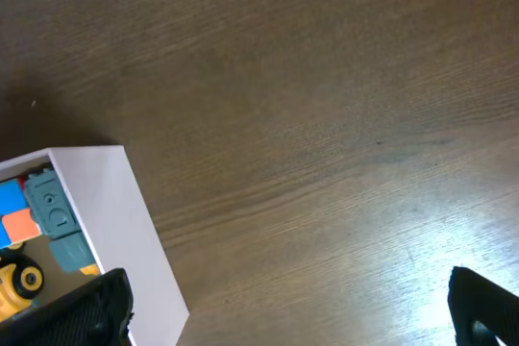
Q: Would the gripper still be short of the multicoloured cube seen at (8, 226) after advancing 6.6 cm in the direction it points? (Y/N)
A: Y
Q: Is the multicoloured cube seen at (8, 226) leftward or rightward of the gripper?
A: The multicoloured cube seen at (8, 226)? left.
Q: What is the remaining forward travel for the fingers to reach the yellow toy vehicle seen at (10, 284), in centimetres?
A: 13 cm from the fingertips.
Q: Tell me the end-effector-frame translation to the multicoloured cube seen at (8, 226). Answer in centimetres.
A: The hand-frame displacement from the fingertips to the multicoloured cube seen at (8, 226) is 22 cm to the left, 7 cm down and 14 cm forward.
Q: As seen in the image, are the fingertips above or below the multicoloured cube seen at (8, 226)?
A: The fingertips appear below the multicoloured cube seen at (8, 226) in the image.
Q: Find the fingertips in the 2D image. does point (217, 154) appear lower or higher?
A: Point (217, 154) is higher in the 2D image.
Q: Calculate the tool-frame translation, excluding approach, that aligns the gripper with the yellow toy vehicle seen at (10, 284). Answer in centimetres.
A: Shift 24 cm to the left and 13 cm down.
